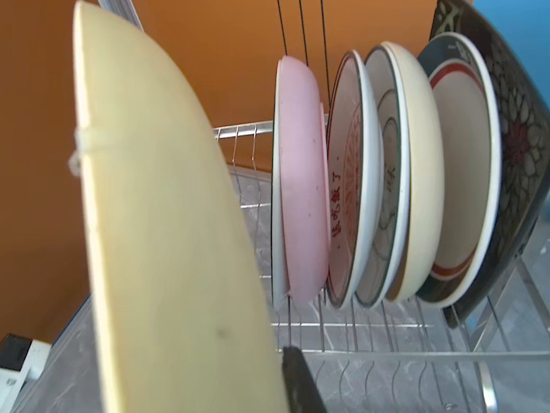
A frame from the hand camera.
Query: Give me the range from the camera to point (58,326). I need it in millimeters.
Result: 728 mm
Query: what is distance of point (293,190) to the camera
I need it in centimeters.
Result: 22.2 cm
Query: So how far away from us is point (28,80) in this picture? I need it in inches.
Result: 21.9 in
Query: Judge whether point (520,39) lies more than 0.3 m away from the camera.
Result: yes
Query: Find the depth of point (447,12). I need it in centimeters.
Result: 28.5 cm
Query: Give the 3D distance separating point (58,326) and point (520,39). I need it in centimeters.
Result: 91.2 cm
